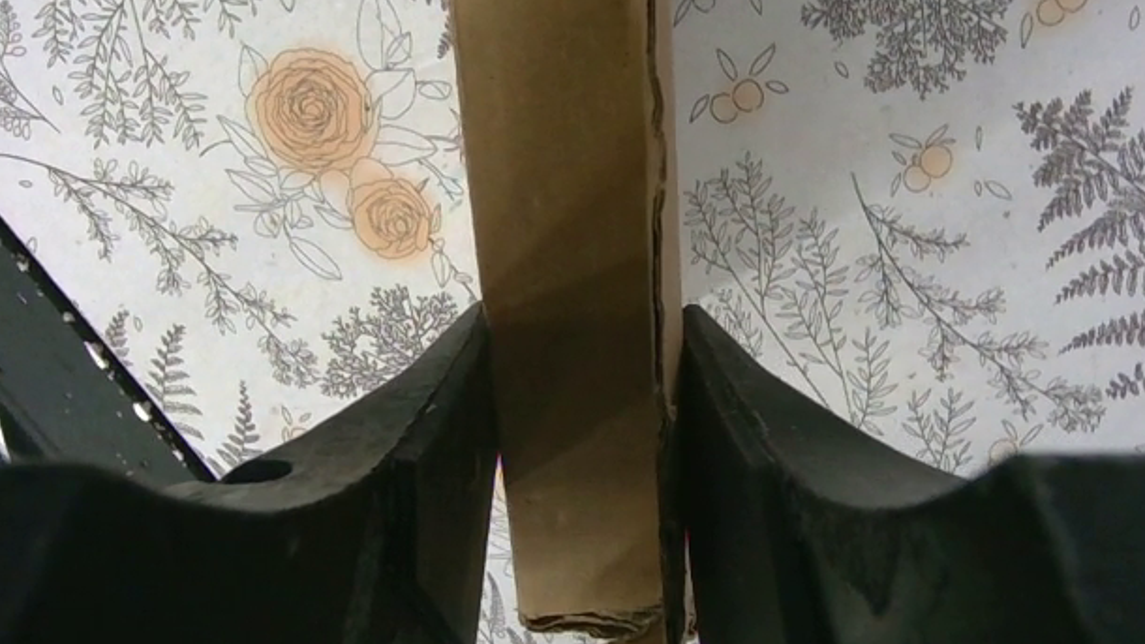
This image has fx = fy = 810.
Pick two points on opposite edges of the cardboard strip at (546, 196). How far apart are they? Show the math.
Real size: about 2.8 cm
Opposite edges: (472, 201), (663, 189)
Apparent size = sqrt((663 - 472)^2 + (201 - 189)^2) = 191 px
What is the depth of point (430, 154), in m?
0.26
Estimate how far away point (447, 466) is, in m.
0.09
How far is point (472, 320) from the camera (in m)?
0.13
